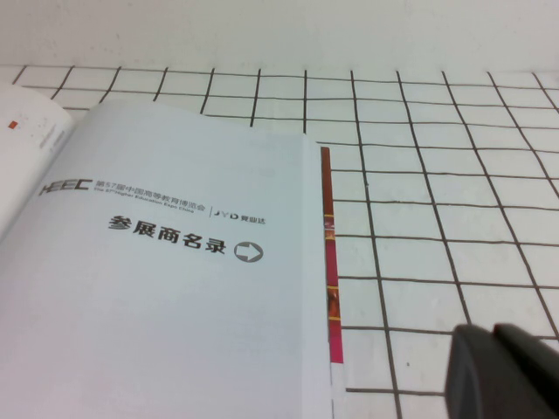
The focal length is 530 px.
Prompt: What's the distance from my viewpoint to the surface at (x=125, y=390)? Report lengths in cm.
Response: 25.4 cm

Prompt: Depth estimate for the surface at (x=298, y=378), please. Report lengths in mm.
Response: 257 mm

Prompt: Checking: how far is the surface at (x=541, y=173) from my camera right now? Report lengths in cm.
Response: 42.8 cm

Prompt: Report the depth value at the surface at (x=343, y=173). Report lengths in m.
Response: 0.420 m

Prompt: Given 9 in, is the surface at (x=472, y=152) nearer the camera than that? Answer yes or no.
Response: no

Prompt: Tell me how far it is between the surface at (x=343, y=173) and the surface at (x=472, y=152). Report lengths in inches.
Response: 4.6 in

